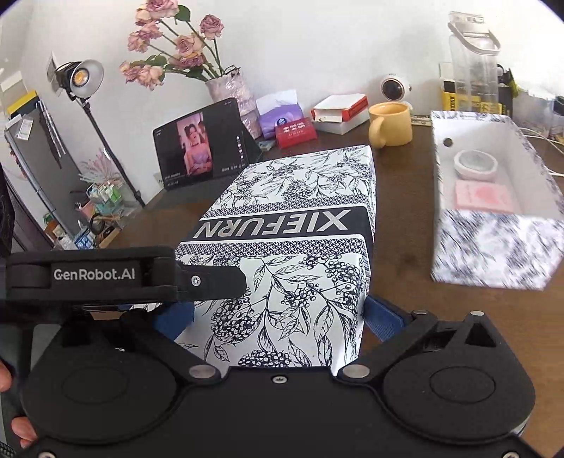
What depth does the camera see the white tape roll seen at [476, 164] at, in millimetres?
340 millimetres.
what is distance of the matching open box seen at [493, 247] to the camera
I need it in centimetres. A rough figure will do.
It's 19 centimetres away.
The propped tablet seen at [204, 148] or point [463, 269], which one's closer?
I'd say point [463, 269].
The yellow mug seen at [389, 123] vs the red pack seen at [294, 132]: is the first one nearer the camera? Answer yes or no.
Yes.
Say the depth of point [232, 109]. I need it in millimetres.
Depth: 572 millimetres.
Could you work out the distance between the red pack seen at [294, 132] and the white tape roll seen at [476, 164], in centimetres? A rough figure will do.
Looks like 45 centimetres.
